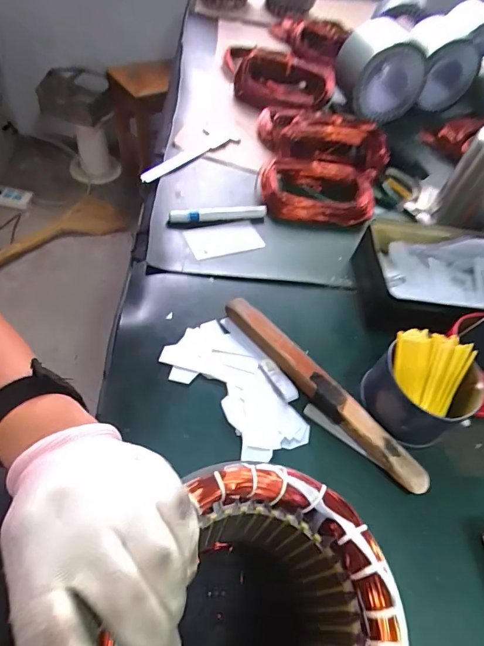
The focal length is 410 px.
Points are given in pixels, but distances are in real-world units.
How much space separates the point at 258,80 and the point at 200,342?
65.1 cm

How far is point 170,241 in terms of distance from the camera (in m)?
0.564

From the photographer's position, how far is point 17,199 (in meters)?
1.670

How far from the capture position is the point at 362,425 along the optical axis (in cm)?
42.5

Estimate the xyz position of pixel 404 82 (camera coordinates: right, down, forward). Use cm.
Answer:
(33.3, -49.4, 85.0)

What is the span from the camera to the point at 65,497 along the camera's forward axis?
0.189 m

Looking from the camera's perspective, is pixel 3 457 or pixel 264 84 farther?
pixel 264 84

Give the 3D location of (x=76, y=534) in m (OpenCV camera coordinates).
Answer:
(-0.071, 0.091, 0.177)

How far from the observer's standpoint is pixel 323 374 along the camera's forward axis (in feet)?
1.485

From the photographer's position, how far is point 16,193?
1697mm

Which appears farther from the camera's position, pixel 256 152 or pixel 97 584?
pixel 256 152

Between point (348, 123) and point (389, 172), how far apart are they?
117 mm

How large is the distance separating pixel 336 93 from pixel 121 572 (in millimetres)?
1023

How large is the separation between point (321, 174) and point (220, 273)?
0.935ft

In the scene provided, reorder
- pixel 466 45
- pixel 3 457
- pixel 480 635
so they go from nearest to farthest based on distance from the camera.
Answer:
pixel 3 457 → pixel 480 635 → pixel 466 45

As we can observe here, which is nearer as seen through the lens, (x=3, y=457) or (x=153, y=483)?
(x=153, y=483)

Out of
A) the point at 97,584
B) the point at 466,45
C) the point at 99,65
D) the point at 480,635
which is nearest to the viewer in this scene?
the point at 97,584

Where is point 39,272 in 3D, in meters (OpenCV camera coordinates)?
(-0.734, -0.182, 1.497)

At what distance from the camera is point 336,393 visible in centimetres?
44.1

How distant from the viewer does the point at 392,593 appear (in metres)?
0.196

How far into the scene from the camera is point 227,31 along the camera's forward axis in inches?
41.41

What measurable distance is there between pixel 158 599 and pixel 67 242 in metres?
1.587

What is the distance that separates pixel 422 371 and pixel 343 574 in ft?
0.833
